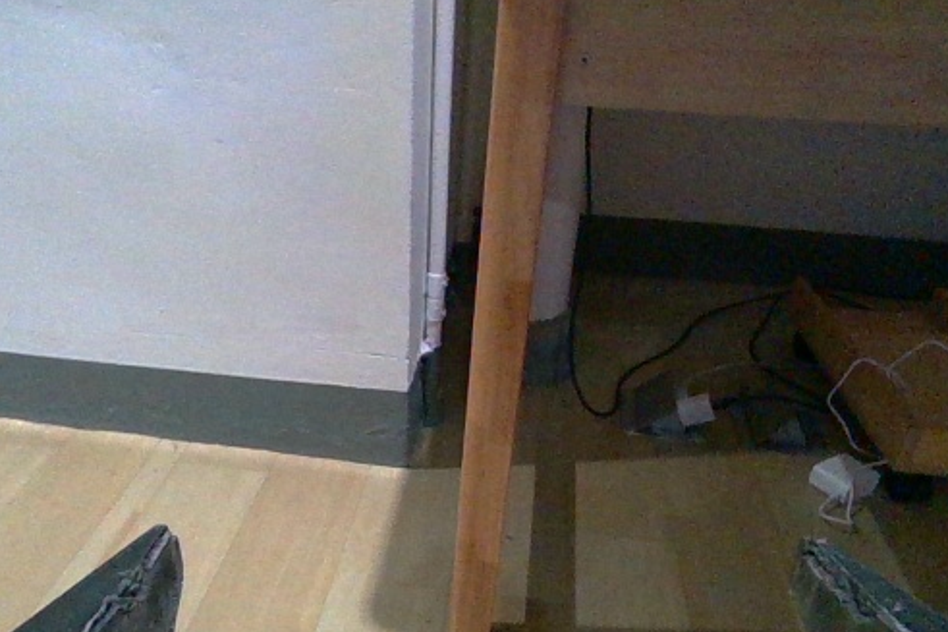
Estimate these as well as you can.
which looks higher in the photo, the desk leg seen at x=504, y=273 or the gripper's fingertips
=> the desk leg seen at x=504, y=273
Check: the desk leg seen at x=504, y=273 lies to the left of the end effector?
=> nope
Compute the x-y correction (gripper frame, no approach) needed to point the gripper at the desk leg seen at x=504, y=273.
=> right: 2.0 inches and down: 4.4 inches
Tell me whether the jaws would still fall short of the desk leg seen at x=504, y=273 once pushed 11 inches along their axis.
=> yep
